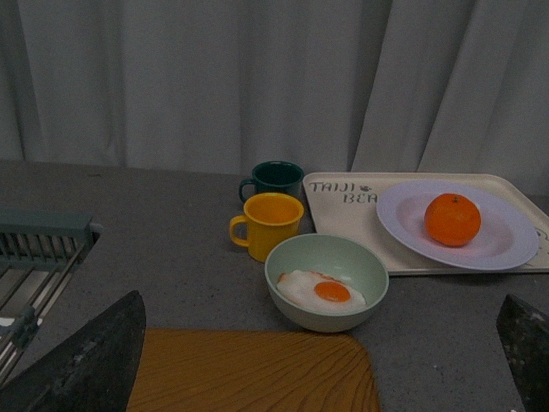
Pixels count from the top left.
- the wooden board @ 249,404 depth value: 0.360 metres
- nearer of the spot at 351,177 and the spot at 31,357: The spot at 31,357
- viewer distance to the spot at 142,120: 0.723 metres
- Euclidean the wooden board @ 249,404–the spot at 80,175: 0.547 metres
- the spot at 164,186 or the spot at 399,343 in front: The spot at 399,343
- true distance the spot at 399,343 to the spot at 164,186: 0.458 metres
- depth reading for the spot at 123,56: 0.672 metres
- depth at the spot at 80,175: 0.744 metres
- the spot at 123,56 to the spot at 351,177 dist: 0.423 metres
